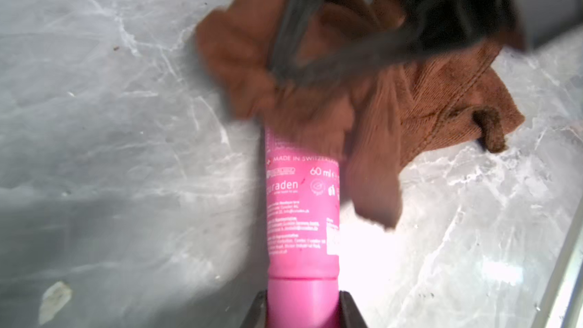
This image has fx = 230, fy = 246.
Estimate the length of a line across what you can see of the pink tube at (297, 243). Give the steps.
Physical size ~ 2.9 cm
Edge pixels: (267, 243), (338, 243)
Size in the image = 338 - 267 = 71 px
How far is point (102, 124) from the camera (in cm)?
10.4
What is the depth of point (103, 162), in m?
0.101
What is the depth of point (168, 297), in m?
0.097
